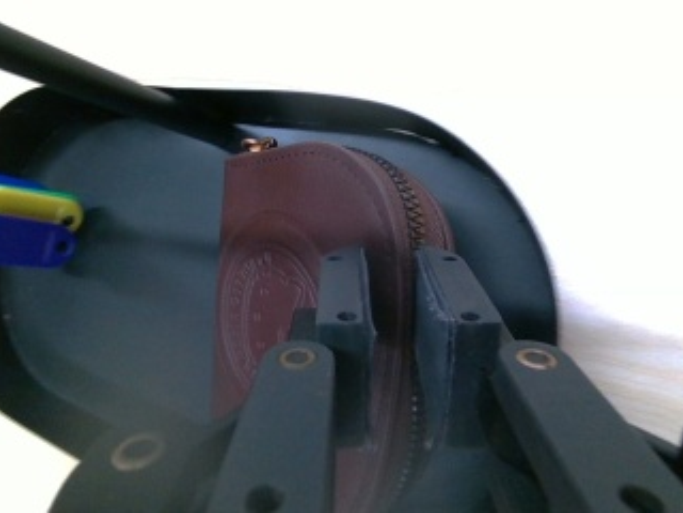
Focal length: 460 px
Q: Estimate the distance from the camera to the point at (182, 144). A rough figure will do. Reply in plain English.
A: It's roughly 211 mm from the lens.
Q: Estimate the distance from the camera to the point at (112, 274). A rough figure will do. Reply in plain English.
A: It's roughly 226 mm from the lens.
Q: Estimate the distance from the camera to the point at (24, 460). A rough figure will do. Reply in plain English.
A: It's roughly 247 mm from the lens.
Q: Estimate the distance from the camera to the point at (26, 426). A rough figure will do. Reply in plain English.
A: It's roughly 204 mm from the lens.
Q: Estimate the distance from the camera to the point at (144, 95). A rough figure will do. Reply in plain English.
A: It's roughly 161 mm from the lens.
